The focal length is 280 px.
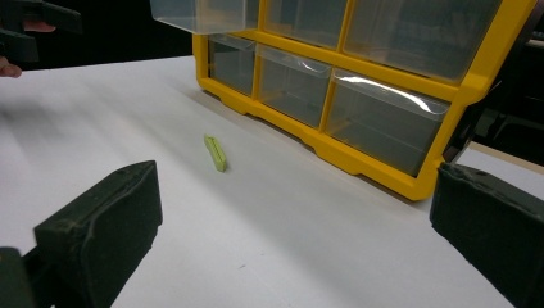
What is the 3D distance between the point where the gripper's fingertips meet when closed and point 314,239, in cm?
13.9

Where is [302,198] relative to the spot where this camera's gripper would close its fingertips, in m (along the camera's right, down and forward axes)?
(0.021, 0.037, 0.163)

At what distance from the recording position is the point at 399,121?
0.270 metres

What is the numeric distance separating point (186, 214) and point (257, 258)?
7.4 centimetres

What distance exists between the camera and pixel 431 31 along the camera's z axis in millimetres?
229

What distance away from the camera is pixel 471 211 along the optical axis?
0.074m

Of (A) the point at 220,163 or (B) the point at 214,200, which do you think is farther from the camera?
(A) the point at 220,163

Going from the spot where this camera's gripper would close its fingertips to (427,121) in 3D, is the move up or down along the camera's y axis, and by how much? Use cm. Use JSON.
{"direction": "up", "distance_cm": 3.6}

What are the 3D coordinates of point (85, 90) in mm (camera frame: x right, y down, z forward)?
(-296, -100, 439)

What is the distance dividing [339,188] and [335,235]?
69mm

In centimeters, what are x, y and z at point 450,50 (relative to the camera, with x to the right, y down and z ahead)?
(14.4, -8.3, 22.3)

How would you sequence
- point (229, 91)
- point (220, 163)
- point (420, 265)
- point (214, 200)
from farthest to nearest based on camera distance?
point (229, 91)
point (220, 163)
point (214, 200)
point (420, 265)

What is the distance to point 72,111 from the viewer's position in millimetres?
375

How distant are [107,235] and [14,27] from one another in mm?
375

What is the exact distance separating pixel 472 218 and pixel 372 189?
233 mm

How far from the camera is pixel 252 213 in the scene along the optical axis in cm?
24.9

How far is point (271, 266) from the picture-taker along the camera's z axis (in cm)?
20.5

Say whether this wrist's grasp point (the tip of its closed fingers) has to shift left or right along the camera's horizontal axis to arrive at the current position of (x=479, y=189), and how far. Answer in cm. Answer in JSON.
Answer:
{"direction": "right", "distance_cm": 4.5}

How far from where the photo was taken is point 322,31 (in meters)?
0.302

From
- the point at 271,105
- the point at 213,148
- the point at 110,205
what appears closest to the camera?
the point at 110,205

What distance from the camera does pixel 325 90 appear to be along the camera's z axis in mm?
321

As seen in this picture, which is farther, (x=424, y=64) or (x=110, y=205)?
(x=424, y=64)

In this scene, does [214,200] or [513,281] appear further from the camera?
[214,200]

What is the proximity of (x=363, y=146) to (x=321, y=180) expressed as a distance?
60mm

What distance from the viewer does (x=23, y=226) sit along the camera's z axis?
210 mm

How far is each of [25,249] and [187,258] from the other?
0.113 meters

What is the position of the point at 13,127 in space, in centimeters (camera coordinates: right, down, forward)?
(-30.2, -3.0, 32.4)
